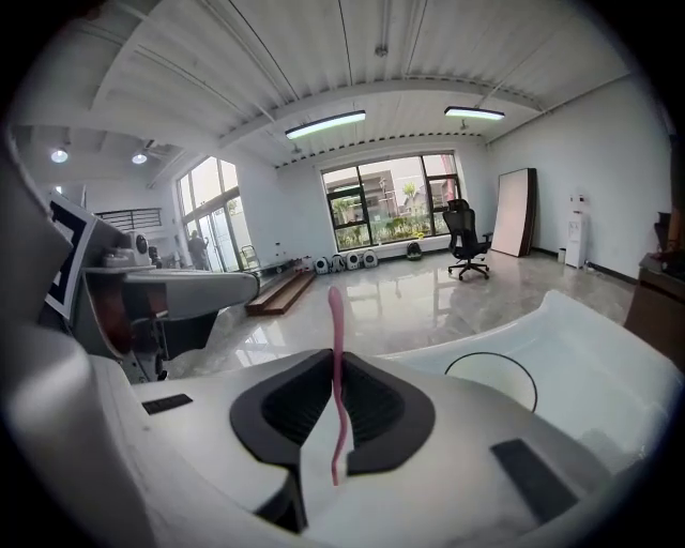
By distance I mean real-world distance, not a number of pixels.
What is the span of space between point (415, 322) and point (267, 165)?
3963 millimetres

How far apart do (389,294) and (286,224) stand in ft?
9.658

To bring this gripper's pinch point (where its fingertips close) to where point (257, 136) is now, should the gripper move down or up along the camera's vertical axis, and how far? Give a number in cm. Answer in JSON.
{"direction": "up", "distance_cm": 216.8}

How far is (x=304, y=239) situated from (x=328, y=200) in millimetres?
1082

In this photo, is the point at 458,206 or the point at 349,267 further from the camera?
the point at 349,267

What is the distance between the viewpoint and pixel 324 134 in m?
2.351

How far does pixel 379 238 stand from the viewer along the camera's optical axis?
3783mm

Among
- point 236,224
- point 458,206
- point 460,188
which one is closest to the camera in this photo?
point 458,206

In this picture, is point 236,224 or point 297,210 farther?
point 236,224

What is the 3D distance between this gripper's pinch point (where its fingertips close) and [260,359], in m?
1.560

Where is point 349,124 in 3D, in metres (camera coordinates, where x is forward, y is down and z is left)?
(2.156, -2.498, -0.165)

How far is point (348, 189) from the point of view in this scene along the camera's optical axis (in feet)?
11.576

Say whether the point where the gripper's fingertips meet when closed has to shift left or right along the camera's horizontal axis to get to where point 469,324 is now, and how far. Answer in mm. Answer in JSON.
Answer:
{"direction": "right", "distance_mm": 1145}

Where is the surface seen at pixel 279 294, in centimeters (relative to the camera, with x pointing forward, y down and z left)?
(257.3, 36.7, 99.1)

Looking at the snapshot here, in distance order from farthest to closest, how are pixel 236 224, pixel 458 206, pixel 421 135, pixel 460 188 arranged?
pixel 236 224 → pixel 460 188 → pixel 421 135 → pixel 458 206

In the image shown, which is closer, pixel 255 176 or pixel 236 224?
pixel 255 176

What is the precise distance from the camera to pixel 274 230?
3781 mm

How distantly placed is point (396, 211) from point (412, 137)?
5.686 ft

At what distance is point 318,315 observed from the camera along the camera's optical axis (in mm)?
1904

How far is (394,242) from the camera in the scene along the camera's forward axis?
372.3cm

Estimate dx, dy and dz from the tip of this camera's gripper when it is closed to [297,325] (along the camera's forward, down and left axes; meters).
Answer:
(1.635, 0.548, 0.474)

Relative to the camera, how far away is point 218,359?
4.287ft

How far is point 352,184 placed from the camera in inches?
136.78

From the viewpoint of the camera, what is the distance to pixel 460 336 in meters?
1.078

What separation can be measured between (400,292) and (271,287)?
86.38 inches

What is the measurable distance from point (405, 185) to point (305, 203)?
92.58 inches

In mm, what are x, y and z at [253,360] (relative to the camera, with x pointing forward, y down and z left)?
(1271, 801, 792)
